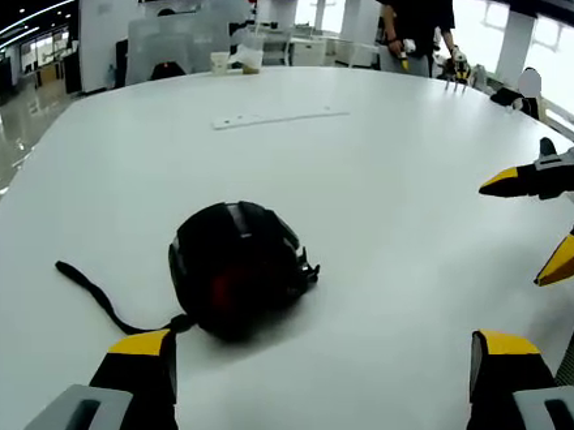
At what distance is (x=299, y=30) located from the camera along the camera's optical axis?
473.9 cm

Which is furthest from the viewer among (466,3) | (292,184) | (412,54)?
(466,3)

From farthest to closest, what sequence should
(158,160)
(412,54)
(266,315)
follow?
(412,54)
(158,160)
(266,315)

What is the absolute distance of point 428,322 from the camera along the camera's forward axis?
20.0 centimetres

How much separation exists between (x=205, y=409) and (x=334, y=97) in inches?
29.94

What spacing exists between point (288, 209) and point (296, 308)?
129mm

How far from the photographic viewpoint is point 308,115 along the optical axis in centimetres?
57.3

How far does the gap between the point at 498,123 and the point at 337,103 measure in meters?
0.712

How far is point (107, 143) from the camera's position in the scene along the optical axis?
453mm

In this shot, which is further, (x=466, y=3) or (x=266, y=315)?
(x=466, y=3)

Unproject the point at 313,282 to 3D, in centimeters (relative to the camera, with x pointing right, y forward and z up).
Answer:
(2.2, 23.2, -5.8)

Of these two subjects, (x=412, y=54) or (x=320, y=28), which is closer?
(x=412, y=54)

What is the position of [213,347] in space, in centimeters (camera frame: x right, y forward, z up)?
(-5.9, 18.7, -9.9)

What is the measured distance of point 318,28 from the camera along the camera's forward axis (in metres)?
5.569

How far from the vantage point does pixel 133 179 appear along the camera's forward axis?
0.356m

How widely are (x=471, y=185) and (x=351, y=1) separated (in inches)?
255.45

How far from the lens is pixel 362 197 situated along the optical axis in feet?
1.111

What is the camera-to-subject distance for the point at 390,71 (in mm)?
1337

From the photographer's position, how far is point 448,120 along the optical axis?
0.686 meters

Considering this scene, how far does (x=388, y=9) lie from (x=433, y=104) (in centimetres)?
89.9

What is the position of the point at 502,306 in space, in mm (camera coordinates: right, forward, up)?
(209, 200, -95)

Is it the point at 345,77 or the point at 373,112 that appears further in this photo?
the point at 345,77

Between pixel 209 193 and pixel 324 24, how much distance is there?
704.7cm
